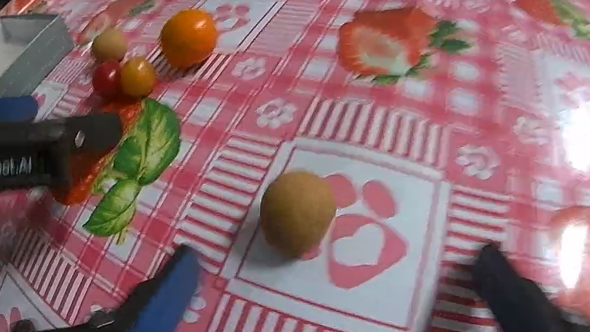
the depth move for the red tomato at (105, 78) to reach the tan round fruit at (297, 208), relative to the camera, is closer
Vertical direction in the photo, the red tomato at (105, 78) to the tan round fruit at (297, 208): down.
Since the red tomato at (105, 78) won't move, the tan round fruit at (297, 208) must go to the left in the image to meet it.
